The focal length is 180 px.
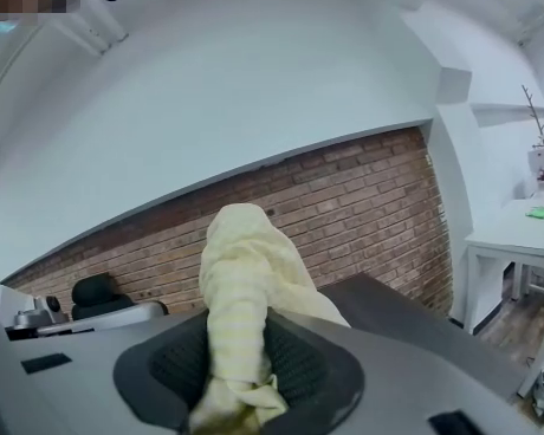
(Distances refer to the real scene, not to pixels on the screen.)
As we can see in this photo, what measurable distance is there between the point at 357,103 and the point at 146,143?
1038 millimetres

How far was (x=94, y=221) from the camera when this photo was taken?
2.209 feet

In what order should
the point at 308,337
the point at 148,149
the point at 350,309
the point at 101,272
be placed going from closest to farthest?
the point at 308,337
the point at 350,309
the point at 148,149
the point at 101,272

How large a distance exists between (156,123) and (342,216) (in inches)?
40.40

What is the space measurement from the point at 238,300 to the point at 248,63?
3.411 ft

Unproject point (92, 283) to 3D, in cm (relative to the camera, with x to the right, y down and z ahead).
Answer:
(-102.1, 38.8, 68.8)

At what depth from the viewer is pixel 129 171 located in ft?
2.272

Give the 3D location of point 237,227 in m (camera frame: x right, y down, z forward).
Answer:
(-0.023, 0.007, 0.116)

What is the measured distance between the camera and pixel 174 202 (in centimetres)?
83.2

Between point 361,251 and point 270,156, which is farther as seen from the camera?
point 361,251

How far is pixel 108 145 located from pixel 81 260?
0.820 meters

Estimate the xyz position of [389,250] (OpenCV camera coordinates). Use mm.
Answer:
(635, 169, 892)

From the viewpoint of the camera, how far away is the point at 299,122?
740 mm

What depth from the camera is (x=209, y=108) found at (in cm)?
71.9

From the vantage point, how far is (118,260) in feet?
2.651

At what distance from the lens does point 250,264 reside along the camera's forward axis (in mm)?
106

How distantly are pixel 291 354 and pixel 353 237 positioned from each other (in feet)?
2.954

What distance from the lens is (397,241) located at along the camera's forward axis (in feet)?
2.939

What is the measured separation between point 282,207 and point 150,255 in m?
0.750

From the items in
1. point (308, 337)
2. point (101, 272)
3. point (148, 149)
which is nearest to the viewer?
point (308, 337)

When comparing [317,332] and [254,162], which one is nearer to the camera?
[317,332]

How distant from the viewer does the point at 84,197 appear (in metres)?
0.670
